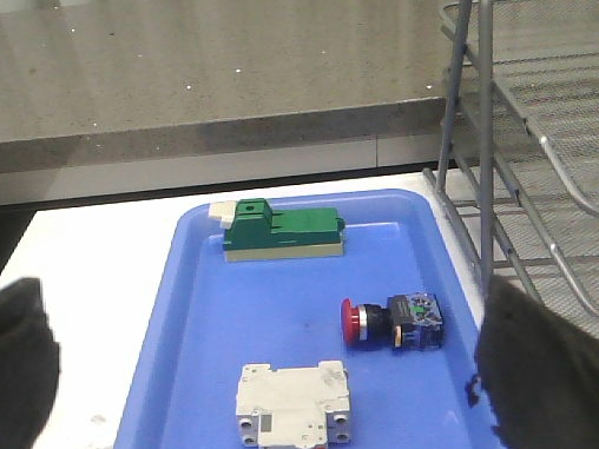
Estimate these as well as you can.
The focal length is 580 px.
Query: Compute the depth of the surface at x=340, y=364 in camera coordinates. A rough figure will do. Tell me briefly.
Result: Depth: 42 cm.
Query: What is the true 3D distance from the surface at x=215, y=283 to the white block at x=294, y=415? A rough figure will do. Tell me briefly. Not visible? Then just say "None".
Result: 20 cm or so.
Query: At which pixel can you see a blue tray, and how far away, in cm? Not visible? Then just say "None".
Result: x=169, y=384, 45 cm
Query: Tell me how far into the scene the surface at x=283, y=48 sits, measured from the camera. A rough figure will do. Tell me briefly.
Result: I'd estimate 82 cm.
